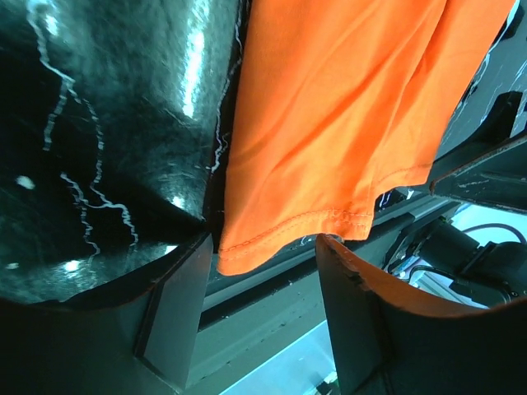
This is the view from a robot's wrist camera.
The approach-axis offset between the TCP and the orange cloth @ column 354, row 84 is 4.9 centimeters.
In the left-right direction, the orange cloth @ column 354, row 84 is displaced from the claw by 4.1 centimeters right.
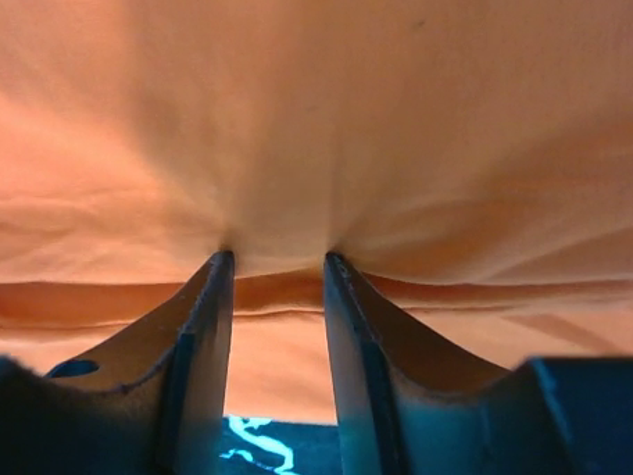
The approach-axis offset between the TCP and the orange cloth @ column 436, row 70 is 1.0 centimeters.
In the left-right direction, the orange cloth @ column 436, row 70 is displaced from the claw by 3.3 centimeters right.
